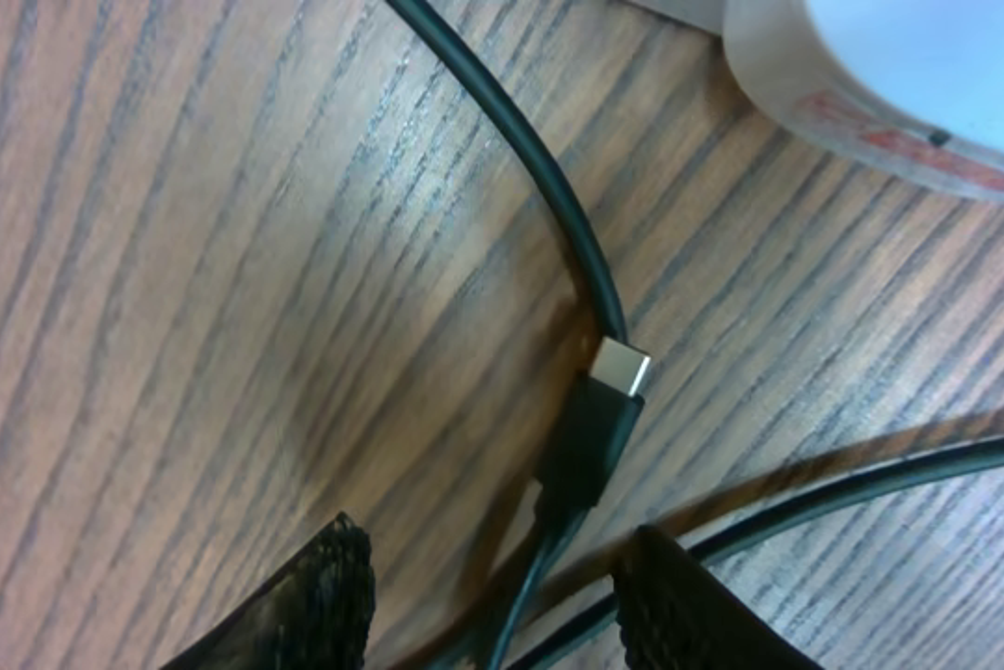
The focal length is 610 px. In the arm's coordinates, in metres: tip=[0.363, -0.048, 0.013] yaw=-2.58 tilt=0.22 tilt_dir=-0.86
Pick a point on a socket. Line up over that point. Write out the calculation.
Socket: pixel (923, 93)
Spot straight below the gripper: (511, 487)
Offset right in the picture ≈ 0.036 m
Offset up in the picture ≈ 0.063 m
Picture right, in the arm's axes = (cos(yaw), sin(yaw)) = (cos(-2.58), sin(-2.58)) = (-0.846, -0.533)
Picture up, in the arm's axes = (-sin(yaw), cos(yaw)) = (0.533, -0.846)
Move = offset right × picture right + offset up × picture up = 0.036 × (-0.846, -0.533) + 0.063 × (0.533, -0.846) = (0.003, -0.072) m
Goal = tip + move = (0.363, -0.048) + (0.003, -0.072) = (0.366, -0.120) m
Distance to move = √(0.003² + (-0.072)²) = 0.072 m
Lined up before moving (within 0.02 m)? 0.072 ≥ 0.02, so no
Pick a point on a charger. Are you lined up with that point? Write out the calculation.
Charger: pixel (594, 425)
Spot straight below the gripper: (511, 487)
Offset right in the picture ≈ 0.014 m
Offset up in the picture ≈ 0.018 m
Picture right, in the arm's axes = (cos(yaw), sin(yaw)) = (cos(-2.58), sin(-2.58)) = (-0.846, -0.533)
Picture up, in the arm's axes = (-sin(yaw), cos(yaw)) = (0.533, -0.846)
Move = offset right × picture right + offset up × picture up = 0.014 × (-0.846, -0.533) + 0.018 × (0.533, -0.846) = (-0.002, -0.023) m
Goal = tip + move = (0.363, -0.048) + (-0.002, -0.023) = (0.361, -0.071) m
Distance to move = √((-0.002)² + (-0.023)²) = 0.023 m
Lined up (within 0.02 m)? 0.023 ≥ 0.02, so no
